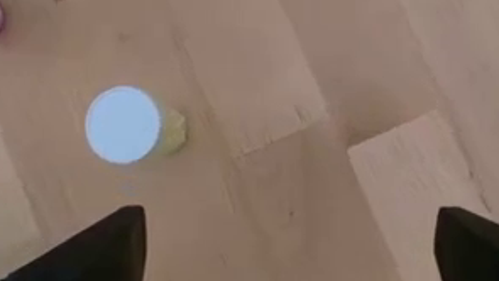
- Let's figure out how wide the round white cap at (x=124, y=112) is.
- 2.5 cm wide.
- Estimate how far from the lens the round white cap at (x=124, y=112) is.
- About 18.6 cm from the camera.
